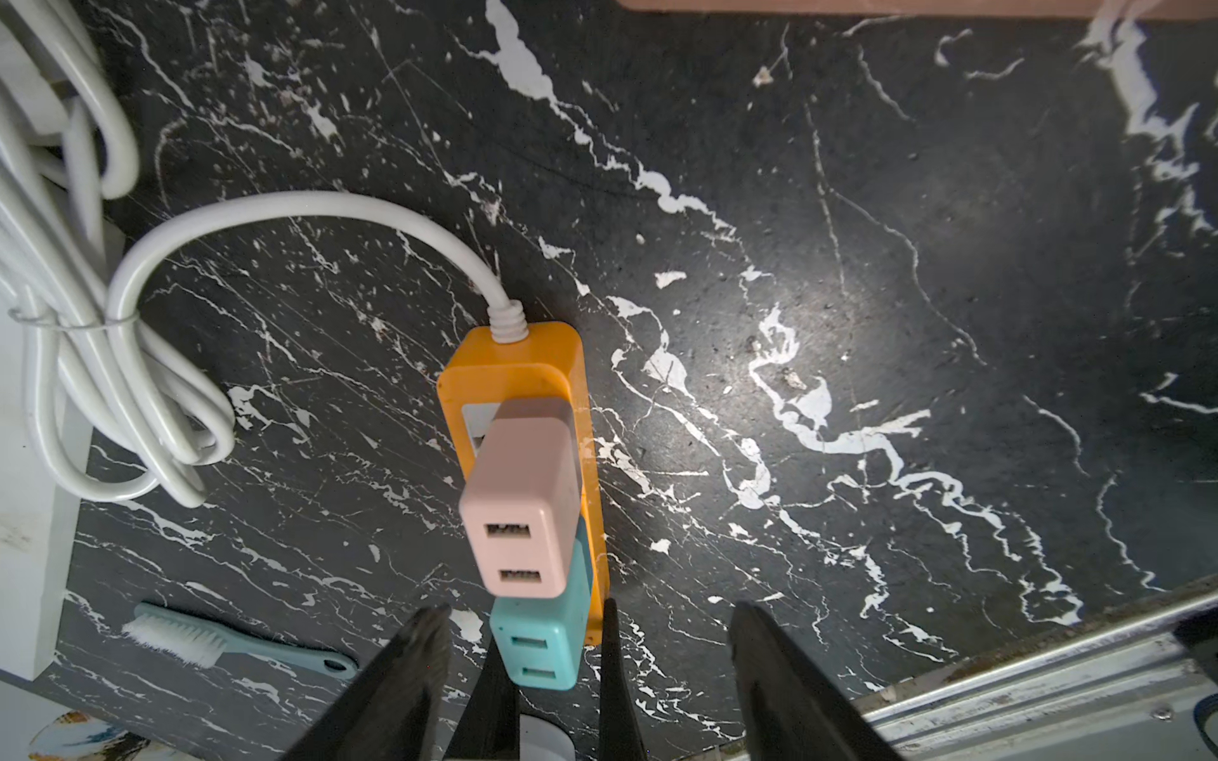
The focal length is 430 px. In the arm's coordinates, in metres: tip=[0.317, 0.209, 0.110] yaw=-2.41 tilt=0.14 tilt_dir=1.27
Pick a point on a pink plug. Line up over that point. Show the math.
Pink plug: at (520, 501)
Going straight down, the gripper lands at: (621, 389)
Error right in the picture ≈ -0.022 m
Error up in the picture ≈ 0.013 m, after correcting for the viewing angle (in raw pixels, the point is below the landing spot)
Picture right, in the arm's axes = (cos(yaw), sin(yaw)) = (cos(-2.41), sin(-2.41)) = (-0.744, -0.668)
Picture up, in the arm's axes = (-sin(yaw), cos(yaw)) = (0.668, -0.744)
Move = error right × picture right + error up × picture up = -0.022 × (-0.744, -0.668) + 0.013 × (0.668, -0.744) = (0.025, 0.005) m
Target = tip + move = (0.317, 0.209) + (0.025, 0.005) = (0.342, 0.214) m
Length of the move = √(0.025² + 0.005²) = 0.025 m
Already lined up (within 0.02 m)? 0.025 ≥ 0.02, so no
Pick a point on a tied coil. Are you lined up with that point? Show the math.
Tied coil: at (132, 383)
Going straight down, the gripper lands at: (621, 389)
Error right in the picture ≈ -0.176 m
Error up in the picture ≈ 0.014 m
Picture right, in the arm's axes = (cos(yaw), sin(yaw)) = (cos(-2.41), sin(-2.41)) = (-0.744, -0.668)
Picture up, in the arm's axes = (-sin(yaw), cos(yaw)) = (0.668, -0.744)
Move = error right × picture right + error up × picture up = -0.176 × (-0.744, -0.668) + 0.014 × (0.668, -0.744) = (0.140, 0.107) m
Target = tip + move = (0.317, 0.209) + (0.140, 0.107) = (0.457, 0.316) m
Length of the move = √(0.140² + 0.107²) = 0.176 m
Lined up (within 0.02 m)? 0.176 ≥ 0.02, so no
